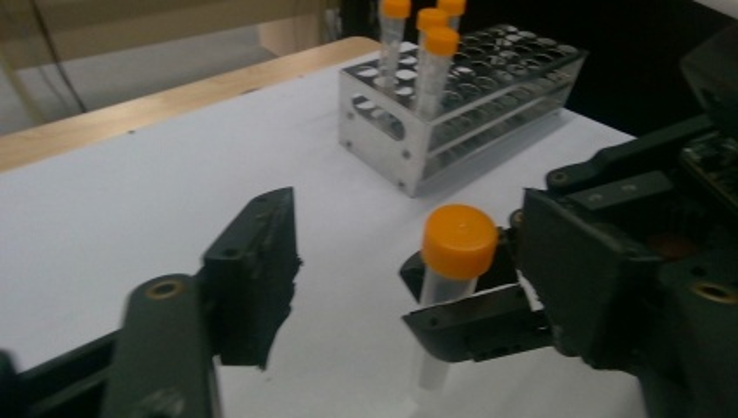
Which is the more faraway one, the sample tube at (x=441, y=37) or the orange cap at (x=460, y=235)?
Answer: The sample tube is the farther one.
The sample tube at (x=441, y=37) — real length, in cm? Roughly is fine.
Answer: 6cm end to end.
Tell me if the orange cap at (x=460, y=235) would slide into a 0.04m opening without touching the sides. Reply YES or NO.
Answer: YES
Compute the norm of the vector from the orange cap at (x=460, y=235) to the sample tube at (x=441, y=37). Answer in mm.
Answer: Around 173mm.
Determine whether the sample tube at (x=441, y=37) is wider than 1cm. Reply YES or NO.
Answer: YES
